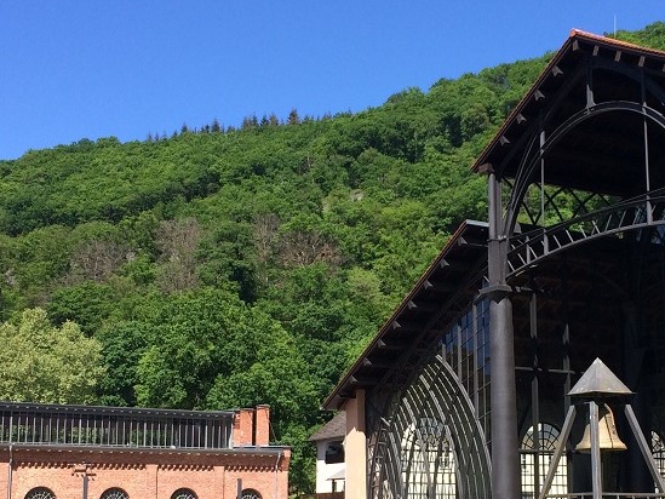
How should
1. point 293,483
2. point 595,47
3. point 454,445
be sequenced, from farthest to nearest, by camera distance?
point 293,483
point 454,445
point 595,47

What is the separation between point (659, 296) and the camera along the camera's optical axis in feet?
72.4

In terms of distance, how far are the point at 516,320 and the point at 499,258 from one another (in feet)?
6.12

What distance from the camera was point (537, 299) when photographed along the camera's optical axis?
72.5 ft

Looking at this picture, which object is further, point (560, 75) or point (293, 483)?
point (293, 483)

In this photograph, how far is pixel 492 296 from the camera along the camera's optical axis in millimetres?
21065

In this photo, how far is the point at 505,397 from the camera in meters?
20.5

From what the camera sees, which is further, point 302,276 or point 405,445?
point 302,276

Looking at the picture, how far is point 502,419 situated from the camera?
20.4 meters

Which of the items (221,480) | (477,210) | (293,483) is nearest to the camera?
(221,480)

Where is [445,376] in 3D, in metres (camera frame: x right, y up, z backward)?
(2.52, -2.82, -23.47)

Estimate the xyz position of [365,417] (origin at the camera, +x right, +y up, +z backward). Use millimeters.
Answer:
(822, -4199, -26378)

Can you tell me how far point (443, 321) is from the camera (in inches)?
929

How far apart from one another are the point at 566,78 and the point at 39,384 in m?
53.2

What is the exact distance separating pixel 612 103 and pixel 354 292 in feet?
197

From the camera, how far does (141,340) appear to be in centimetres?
7025

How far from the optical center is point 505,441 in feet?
66.6

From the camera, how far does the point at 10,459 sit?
130 ft

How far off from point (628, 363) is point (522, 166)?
16.6ft

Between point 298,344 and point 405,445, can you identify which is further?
point 298,344

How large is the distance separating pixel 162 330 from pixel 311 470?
12964 mm

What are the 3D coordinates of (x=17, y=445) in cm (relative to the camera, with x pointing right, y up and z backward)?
(-1156, -723, -3962)

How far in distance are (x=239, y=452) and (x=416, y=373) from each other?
20447 mm
